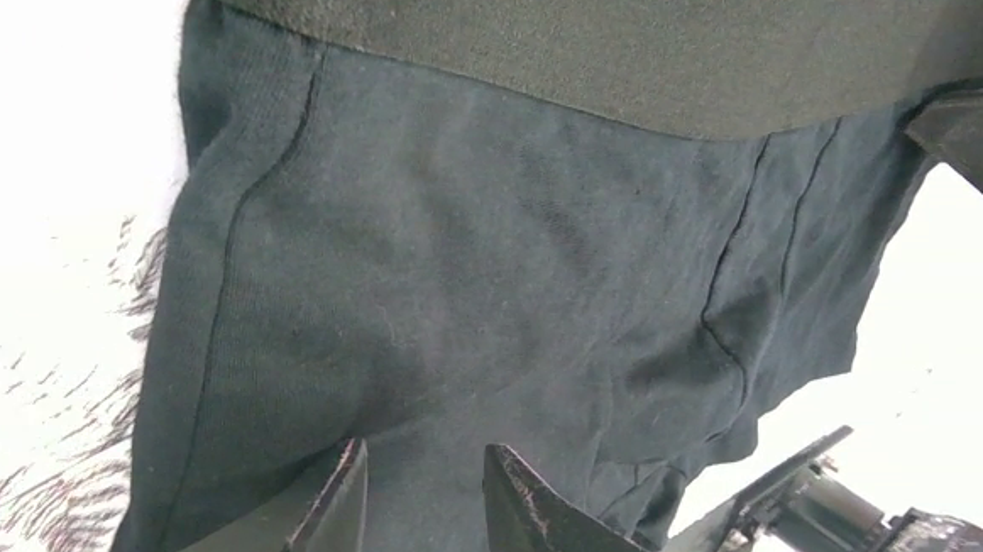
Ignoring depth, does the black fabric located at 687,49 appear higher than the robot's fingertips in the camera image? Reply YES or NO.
YES

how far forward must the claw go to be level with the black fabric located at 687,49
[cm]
6.3

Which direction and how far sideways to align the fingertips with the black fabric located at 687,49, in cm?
5.7 right

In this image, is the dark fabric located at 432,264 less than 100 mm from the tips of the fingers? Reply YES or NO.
YES

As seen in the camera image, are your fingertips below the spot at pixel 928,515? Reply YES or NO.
NO

